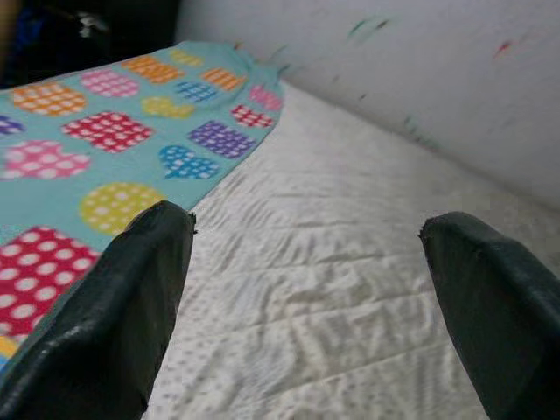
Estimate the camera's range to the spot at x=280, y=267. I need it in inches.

23.7 inches from the camera.

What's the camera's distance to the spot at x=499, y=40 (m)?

The spot at x=499, y=40 sits about 1.112 meters away.

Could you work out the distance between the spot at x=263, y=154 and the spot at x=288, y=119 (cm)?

About 26.2 centimeters.

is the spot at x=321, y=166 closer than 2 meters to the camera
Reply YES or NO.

YES

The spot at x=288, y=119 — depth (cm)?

Roughly 108.4 centimeters.

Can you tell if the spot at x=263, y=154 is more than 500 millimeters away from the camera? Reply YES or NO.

YES

